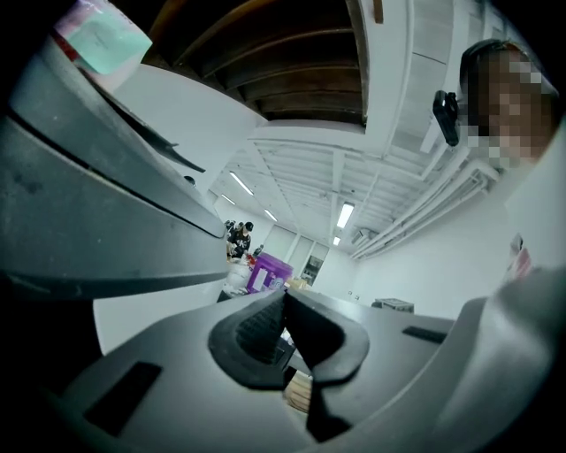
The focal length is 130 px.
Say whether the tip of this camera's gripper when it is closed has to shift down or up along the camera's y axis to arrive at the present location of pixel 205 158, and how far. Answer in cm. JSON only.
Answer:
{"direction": "up", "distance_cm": 74.2}

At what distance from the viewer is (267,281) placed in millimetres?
475

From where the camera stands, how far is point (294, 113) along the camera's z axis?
136.0 cm

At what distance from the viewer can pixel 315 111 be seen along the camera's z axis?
4.011 feet

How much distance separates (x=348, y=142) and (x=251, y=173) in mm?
2779

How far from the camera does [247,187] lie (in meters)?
4.103

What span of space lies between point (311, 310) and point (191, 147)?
148.9cm

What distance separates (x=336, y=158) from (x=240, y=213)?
432.4cm

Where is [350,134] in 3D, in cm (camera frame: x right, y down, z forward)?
(67.7, -91.5, 110.4)

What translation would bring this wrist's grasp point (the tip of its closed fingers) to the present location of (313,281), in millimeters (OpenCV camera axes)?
(1123, 2070, 4583)

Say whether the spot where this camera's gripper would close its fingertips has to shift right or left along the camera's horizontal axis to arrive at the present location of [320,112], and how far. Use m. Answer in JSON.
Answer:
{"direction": "right", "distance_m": 0.409}

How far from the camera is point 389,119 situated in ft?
2.454

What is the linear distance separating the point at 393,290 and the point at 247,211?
5.091 metres

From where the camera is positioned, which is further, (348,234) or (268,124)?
(348,234)

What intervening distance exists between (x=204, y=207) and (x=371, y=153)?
5.374 ft

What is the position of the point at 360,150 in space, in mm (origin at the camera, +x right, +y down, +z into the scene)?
(836, -806, 1220)

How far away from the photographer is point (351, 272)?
4.404 metres

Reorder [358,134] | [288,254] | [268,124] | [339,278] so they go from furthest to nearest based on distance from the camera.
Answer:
[288,254]
[339,278]
[268,124]
[358,134]

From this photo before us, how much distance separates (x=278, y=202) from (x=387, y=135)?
3653mm

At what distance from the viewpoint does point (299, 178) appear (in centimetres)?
275.6

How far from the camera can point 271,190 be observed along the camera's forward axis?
12.736ft

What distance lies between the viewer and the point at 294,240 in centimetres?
524.3

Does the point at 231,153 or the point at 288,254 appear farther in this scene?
the point at 288,254

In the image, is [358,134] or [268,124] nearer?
[358,134]

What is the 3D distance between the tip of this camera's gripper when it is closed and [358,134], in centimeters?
152.4

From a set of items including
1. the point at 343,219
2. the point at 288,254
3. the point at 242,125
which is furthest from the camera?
the point at 288,254

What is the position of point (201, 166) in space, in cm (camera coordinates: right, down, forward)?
(-84.6, -60.2, 118.8)
